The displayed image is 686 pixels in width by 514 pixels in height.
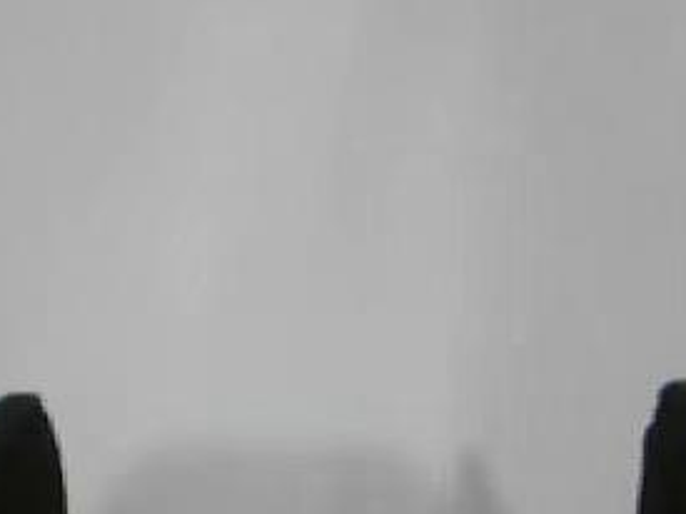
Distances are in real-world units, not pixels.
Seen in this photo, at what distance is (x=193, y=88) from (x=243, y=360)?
0.086 meters

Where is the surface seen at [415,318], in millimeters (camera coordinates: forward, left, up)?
(314, -19, -16)

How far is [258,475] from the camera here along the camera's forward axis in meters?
0.294

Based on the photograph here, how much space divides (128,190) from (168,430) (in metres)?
0.070

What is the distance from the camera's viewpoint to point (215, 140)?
0.340 m

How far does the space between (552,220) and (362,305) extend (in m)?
0.057

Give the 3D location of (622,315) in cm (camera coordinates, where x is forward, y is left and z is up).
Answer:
(31.5, -7.2, -1.5)

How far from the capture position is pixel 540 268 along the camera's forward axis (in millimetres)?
321

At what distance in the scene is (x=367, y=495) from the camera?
0.292 m

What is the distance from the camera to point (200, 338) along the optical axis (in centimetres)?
31.1

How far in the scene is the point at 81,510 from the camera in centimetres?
29.0

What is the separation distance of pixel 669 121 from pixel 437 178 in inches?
2.73

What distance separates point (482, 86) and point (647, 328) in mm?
85

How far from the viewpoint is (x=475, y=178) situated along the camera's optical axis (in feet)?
1.097

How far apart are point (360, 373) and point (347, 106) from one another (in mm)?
82

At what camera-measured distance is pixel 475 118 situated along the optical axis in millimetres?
344

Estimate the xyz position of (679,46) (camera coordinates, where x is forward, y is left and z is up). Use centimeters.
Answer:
(35.6, -9.9, 6.2)

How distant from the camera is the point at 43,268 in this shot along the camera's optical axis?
0.321m
